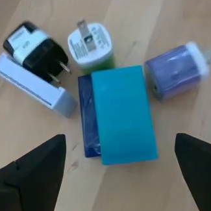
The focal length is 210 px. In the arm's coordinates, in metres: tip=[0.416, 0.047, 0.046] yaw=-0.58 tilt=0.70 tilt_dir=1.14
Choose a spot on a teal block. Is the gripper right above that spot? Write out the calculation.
Teal block: pixel (123, 114)
Where the gripper would land: (121, 147)
Gap right in the image ≈ 0.002 m
Gap up in the image ≈ 0.021 m
Image right, in the arm's axes = (cos(yaw), sin(yaw)) = (cos(-0.58), sin(-0.58)) = (0.836, -0.548)
Image up, in the arm's axes = (-sin(yaw), cos(yaw)) = (0.548, 0.836)
Move = gap right * image right + gap up * image up = 0.002 * (0.836, -0.548) + 0.021 * (0.548, 0.836) = (0.013, 0.016) m
Goal = tip + move = (0.416, 0.047) + (0.013, 0.016) = (0.429, 0.063) m
Length of the move = sqrt(0.013^2 + 0.016^2) = 0.021 m
Lined up (within 0.02 m)? 0.021 >= 0.02, so no
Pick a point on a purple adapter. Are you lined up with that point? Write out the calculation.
Purple adapter: pixel (175, 75)
Where the gripper would land: (121, 147)
Gap right in the image ≈ 0.037 m
Gap up in the image ≈ 0.047 m
Image right, in the arm's axes = (cos(yaw), sin(yaw)) = (cos(-0.58), sin(-0.58)) = (0.836, -0.548)
Image up, in the arm's axes = (-sin(yaw), cos(yaw)) = (0.548, 0.836)
Move = gap right * image right + gap up * image up = 0.037 * (0.836, -0.548) + 0.047 * (0.548, 0.836) = (0.057, 0.019) m
Goal = tip + move = (0.416, 0.047) + (0.057, 0.019) = (0.473, 0.066) m
Length of the move = sqrt(0.057^2 + 0.019^2) = 0.060 m
Lined up (within 0.02 m)? 0.060 >= 0.02, so no
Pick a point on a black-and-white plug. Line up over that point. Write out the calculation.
Black-and-white plug: pixel (35, 49)
Where the gripper would land: (121, 147)
Gap right in the image ≈ -0.062 m
Gap up in the image ≈ 0.073 m
Image right, in the arm's axes = (cos(yaw), sin(yaw)) = (cos(-0.58), sin(-0.58)) = (0.836, -0.548)
Image up, in the arm's axes = (-sin(yaw), cos(yaw)) = (0.548, 0.836)
Move = gap right * image right + gap up * image up = -0.062 * (0.836, -0.548) + 0.073 * (0.548, 0.836) = (-0.012, 0.095) m
Goal = tip + move = (0.416, 0.047) + (-0.012, 0.095) = (0.404, 0.142) m
Length of the move = sqrt((-0.012)^2 + 0.095^2) = 0.096 m
Lined up to begin with (within 0.02 m)? 0.096 >= 0.02, so no
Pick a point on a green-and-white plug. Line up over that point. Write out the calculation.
Green-and-white plug: pixel (91, 44)
Where the gripper would land: (121, 147)
Gap right in the image ≈ -0.018 m
Gap up in the image ≈ 0.069 m
Image right, in the arm's axes = (cos(yaw), sin(yaw)) = (cos(-0.58), sin(-0.58)) = (0.836, -0.548)
Image up, in the arm's axes = (-sin(yaw), cos(yaw)) = (0.548, 0.836)
Move = gap right * image right + gap up * image up = -0.018 * (0.836, -0.548) + 0.069 * (0.548, 0.836) = (0.023, 0.068) m
Goal = tip + move = (0.416, 0.047) + (0.023, 0.068) = (0.439, 0.115) m
Length of the move = sqrt(0.023^2 + 0.068^2) = 0.072 m
Lined up to begin with (within 0.02 m)? 0.072 >= 0.02, so no
